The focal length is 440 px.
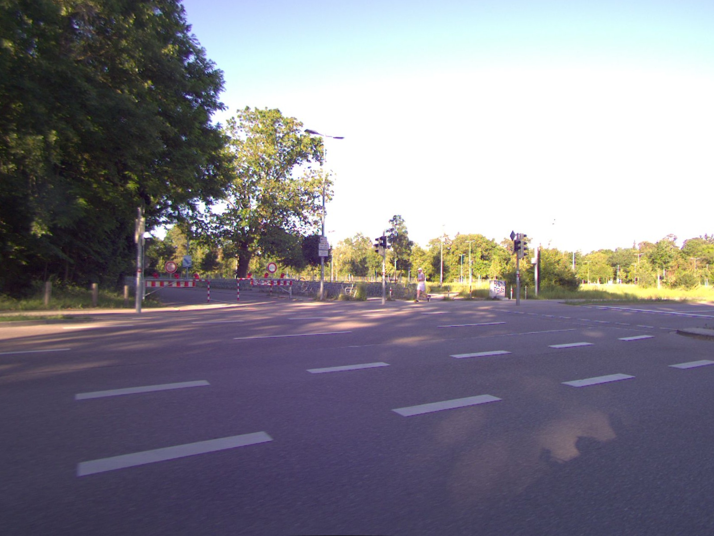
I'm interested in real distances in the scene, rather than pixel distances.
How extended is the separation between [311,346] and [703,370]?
6.58m

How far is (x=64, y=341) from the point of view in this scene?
793cm

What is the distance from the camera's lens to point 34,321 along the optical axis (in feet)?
33.7

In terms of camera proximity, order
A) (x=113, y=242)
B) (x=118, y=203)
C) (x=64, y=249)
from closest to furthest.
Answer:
(x=118, y=203) < (x=64, y=249) < (x=113, y=242)

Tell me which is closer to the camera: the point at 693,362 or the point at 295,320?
the point at 693,362

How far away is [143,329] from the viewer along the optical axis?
32.0 ft

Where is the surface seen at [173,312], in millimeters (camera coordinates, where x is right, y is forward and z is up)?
(-5818, 13744, -1368)

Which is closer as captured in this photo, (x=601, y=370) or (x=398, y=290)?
(x=601, y=370)

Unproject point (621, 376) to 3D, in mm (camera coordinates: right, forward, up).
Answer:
(3915, 6628, -1542)

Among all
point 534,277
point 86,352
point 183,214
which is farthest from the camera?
point 534,277

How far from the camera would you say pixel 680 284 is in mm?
48223

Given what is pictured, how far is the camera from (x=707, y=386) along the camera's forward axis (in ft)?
20.2

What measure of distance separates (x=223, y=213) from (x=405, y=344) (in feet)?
194

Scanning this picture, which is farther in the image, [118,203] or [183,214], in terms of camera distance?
[183,214]

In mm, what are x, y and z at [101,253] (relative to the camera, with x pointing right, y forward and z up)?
(-11901, 20099, 668)

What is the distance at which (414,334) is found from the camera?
10302mm

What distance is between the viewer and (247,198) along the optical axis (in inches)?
2554

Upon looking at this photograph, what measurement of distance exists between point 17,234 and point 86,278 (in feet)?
12.9

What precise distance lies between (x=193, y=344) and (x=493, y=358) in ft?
17.9

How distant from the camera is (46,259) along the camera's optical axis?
19923 mm

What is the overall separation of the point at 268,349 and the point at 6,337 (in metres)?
5.08

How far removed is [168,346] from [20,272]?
1595cm

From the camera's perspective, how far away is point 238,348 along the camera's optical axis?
7885 millimetres
